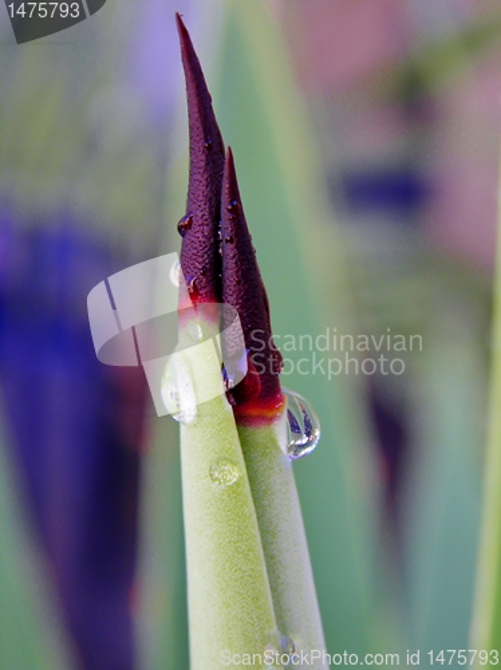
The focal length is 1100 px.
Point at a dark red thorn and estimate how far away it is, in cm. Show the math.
Location: (200, 182)
Opposite edges: (178, 16), (205, 300)
Size in the image = √((205 - 178)² + (300 - 16)²) = 285 px
Real size ≈ 1.1 cm
Depth = focal length · real size / size in the image = 1100 · 1.1 / 285 = 4.2 cm
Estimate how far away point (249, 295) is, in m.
0.04
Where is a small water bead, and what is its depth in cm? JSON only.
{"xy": [300, 426], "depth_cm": 5.2}
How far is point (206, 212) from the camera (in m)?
0.04
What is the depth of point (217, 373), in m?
0.04
